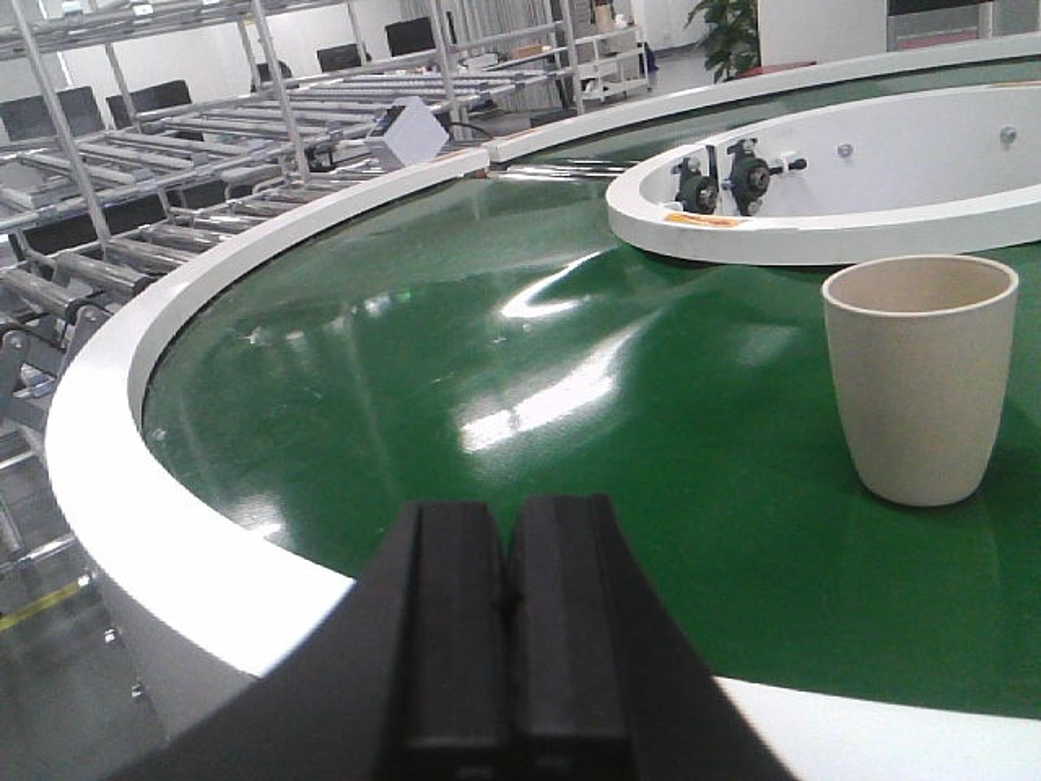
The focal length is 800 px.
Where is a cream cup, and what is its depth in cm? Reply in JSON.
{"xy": [919, 378], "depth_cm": 33.9}
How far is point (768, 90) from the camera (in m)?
1.598
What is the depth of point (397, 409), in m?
0.584
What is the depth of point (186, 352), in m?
0.798
